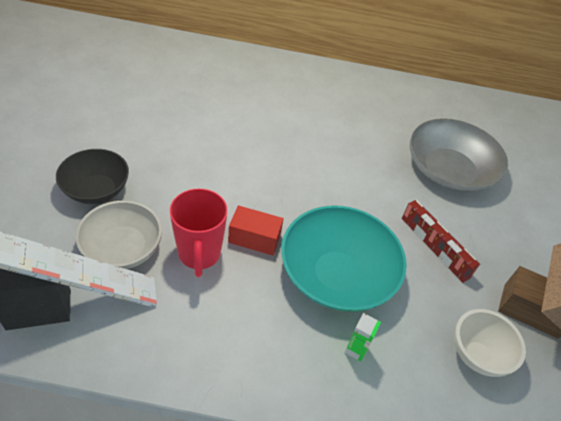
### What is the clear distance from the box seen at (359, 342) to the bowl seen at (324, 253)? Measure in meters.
0.017

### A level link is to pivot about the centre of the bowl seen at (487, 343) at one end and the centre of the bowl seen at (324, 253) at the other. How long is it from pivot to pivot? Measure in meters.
0.218

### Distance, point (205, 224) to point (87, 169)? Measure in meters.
0.223

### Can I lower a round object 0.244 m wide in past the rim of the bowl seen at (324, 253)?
no

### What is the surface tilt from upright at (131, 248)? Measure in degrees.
90

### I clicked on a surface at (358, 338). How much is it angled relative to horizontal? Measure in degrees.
90

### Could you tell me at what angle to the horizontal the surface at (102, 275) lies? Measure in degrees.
40

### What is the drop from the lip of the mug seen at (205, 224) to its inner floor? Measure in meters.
0.090

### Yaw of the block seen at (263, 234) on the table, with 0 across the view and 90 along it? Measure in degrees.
15

